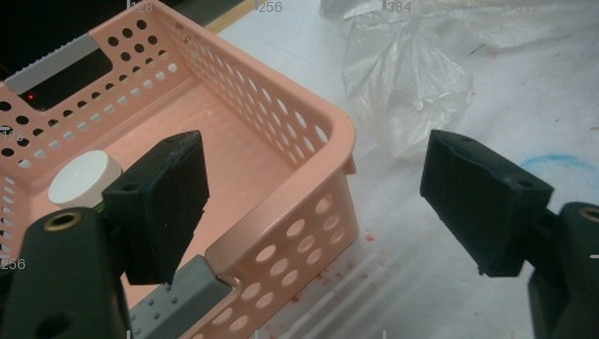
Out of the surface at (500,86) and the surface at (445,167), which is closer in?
The surface at (445,167) sits closer.

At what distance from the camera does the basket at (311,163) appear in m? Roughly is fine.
That's 0.10 m.

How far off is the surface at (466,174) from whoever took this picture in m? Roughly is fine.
About 0.08 m from the camera.

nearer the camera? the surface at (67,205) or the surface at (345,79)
The surface at (67,205).

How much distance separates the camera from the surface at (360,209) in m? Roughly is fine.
Close to 0.18 m.

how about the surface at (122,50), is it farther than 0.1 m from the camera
yes

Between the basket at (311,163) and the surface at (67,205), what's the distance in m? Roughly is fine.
They're about 0.16 m apart.

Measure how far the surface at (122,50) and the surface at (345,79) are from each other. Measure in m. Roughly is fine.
Best guess: 0.21 m.

